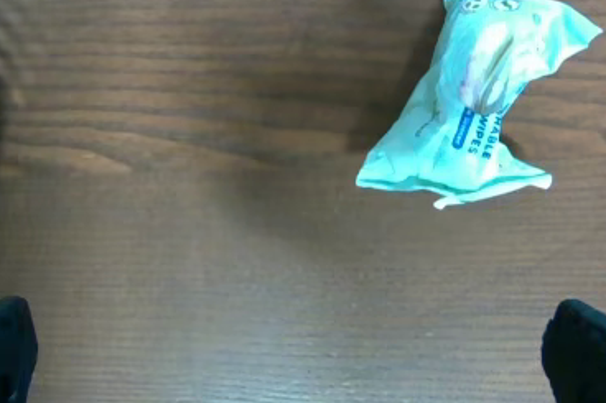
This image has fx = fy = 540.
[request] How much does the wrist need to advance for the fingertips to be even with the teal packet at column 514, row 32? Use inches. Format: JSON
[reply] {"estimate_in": 6.6}
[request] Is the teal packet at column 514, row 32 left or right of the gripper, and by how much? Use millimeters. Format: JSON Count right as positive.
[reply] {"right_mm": 104}
